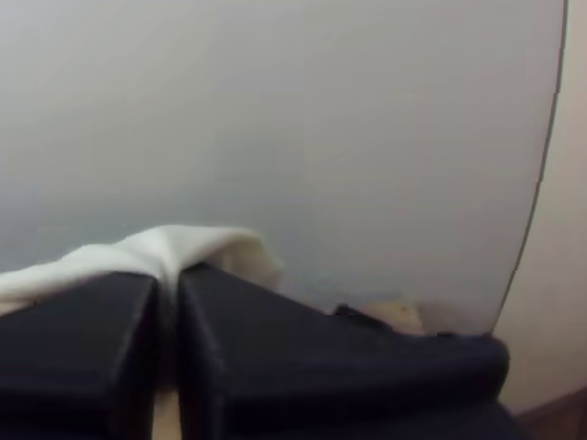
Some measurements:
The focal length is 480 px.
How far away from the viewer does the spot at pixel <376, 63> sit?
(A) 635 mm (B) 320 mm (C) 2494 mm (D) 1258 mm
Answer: (A)
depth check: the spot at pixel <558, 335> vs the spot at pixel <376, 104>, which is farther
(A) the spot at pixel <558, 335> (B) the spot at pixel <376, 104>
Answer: (A)
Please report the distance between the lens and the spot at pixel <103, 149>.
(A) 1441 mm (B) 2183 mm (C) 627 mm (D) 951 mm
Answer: (C)
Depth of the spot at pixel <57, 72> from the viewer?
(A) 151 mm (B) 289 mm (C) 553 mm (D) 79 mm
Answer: (C)
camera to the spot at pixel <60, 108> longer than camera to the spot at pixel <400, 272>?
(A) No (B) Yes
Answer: (A)
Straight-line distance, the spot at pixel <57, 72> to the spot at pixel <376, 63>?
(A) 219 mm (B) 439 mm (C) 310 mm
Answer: (B)
